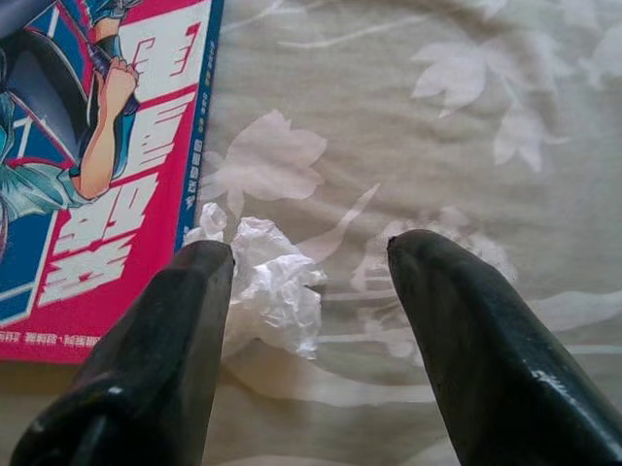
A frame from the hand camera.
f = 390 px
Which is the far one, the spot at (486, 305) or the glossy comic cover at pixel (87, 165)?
the glossy comic cover at pixel (87, 165)
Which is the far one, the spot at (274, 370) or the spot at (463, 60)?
the spot at (463, 60)
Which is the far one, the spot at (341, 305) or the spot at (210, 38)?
the spot at (210, 38)
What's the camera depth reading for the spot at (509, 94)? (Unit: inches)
6.1 in
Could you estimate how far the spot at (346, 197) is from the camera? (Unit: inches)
5.7 in
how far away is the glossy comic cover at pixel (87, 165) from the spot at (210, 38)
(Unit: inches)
2.8 in
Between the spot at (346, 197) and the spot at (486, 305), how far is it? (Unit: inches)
3.4 in
